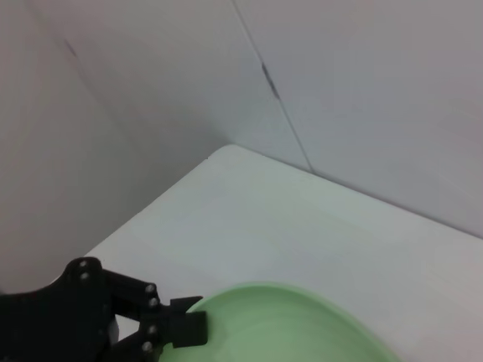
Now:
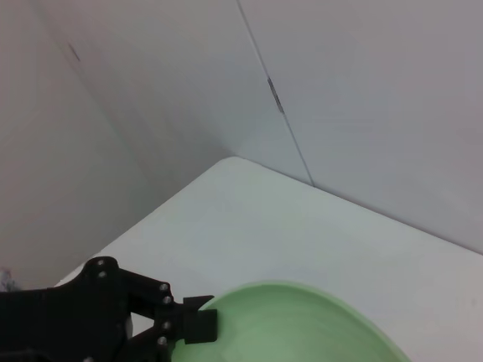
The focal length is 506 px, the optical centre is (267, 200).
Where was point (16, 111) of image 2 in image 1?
[11, 104]
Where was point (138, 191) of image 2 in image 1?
[138, 181]
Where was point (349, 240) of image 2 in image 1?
[349, 228]
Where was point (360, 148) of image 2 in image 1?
[359, 134]
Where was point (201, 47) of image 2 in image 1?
[193, 33]
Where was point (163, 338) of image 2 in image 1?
[149, 344]
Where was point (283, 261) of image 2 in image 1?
[282, 251]
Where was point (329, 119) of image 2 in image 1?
[326, 105]
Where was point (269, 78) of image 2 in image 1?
[263, 64]
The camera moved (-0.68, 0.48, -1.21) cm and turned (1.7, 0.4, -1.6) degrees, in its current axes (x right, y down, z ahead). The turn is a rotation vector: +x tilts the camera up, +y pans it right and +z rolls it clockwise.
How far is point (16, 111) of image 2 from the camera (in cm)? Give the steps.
Same point in image 1: (11, 104)
Lens distortion: small
Corrected for the turn = (11, 104) rotated by (-1.7, -0.4, 1.6) degrees = (11, 112)
Parallax in x = 11 - 16 = -5 px, too small to triangulate
Depth by eye ≈ 126.3 cm
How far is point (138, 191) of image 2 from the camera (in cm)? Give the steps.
Same point in image 1: (138, 181)
Lens distortion: small
Corrected for the turn = (138, 181) rotated by (-1.7, -0.4, 1.6) degrees = (135, 192)
Parallax in x = 135 - 138 = -3 px, too small to triangulate
Depth by eye ≈ 154.1 cm
